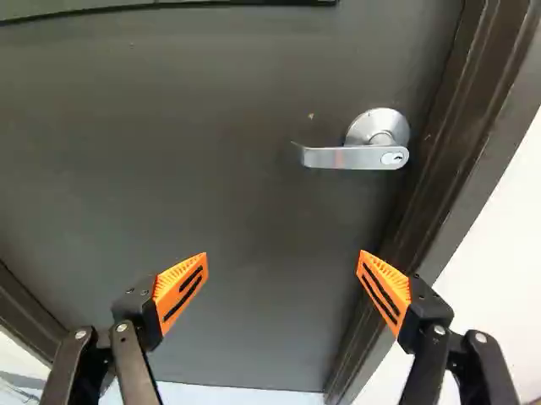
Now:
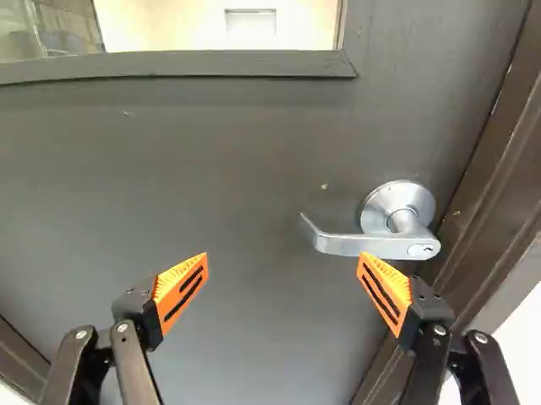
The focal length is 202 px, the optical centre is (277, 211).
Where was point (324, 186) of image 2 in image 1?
[311, 116]
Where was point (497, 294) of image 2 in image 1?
[460, 199]
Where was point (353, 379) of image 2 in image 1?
[343, 319]
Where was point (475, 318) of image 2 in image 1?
[443, 226]
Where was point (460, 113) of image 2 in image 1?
[429, 39]
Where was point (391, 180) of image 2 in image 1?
[371, 108]
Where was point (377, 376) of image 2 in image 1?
[363, 311]
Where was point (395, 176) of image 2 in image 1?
[374, 105]
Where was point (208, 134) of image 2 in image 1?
[205, 64]
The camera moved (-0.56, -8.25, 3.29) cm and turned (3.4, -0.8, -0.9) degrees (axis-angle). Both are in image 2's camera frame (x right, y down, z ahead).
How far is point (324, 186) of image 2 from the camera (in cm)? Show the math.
Match in image 1: (311, 116)
Lens distortion: small
With the camera's turn undone = (311, 116) rotated by (-3.4, 0.8, 0.9) degrees = (314, 131)
Disparity in y = 131 − 186 = -55 px
Pixels from centre = 131 − 211 = -80 px
Depth = (focal length × move down − pixels from centre × move ahead) / disparity = (202 × (-8.25) − (-80) × 3.29) / (-55) = (-1666.5 − (-263.2)) / (-55) = -1403.3 / (-55) = 25.5 cm
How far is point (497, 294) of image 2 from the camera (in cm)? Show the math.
Match in image 1: (460, 199)
Lens distortion: too large to triangulate
Depth ≈ 19.9 cm
